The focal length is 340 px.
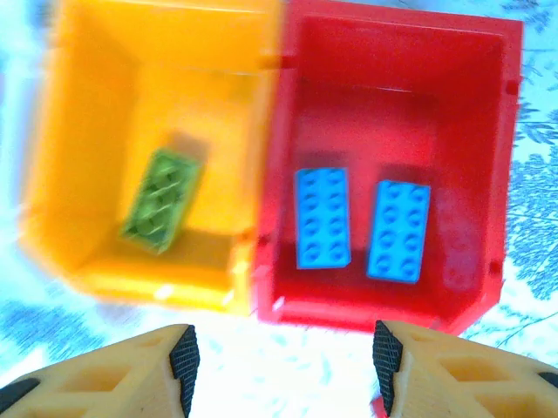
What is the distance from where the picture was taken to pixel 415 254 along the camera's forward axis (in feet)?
0.719

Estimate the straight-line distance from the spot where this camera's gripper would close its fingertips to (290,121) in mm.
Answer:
113

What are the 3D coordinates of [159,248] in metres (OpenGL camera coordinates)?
(-0.080, -0.026, -0.225)

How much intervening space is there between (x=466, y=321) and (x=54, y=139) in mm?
238

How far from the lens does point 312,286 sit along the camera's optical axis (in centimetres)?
21.8

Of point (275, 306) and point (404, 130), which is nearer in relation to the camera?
point (275, 306)

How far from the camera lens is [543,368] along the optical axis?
0.064m

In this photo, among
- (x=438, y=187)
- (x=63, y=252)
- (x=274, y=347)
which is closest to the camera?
(x=63, y=252)

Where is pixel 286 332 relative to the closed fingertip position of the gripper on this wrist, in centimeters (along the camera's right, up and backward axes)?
(0.2, -5.3, -15.0)

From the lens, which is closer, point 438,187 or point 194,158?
point 438,187

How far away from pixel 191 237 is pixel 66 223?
0.260ft

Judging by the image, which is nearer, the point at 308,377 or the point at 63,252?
the point at 63,252

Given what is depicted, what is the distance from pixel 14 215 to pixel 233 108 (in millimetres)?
148

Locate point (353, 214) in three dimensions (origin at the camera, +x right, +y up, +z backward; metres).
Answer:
(0.051, -0.004, -0.241)

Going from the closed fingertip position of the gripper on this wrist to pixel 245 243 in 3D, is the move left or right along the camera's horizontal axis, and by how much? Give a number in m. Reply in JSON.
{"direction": "left", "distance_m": 0.019}

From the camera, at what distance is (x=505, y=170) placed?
0.166 m

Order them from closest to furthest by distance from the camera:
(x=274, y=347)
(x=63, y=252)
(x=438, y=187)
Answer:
(x=63, y=252) → (x=438, y=187) → (x=274, y=347)

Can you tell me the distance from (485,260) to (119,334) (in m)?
0.244

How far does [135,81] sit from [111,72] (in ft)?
0.101

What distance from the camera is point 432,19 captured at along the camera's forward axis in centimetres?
16.9

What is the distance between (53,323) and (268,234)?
198 millimetres

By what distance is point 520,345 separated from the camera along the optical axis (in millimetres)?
236

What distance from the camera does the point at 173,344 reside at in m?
0.076

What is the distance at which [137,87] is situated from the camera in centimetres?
24.7

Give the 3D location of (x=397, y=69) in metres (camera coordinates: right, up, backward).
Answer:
(0.073, 0.088, -0.213)

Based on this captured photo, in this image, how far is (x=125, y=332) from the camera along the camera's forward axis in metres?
0.249

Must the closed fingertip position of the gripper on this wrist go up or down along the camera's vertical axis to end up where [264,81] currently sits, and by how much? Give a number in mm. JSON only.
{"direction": "up", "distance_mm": 100}
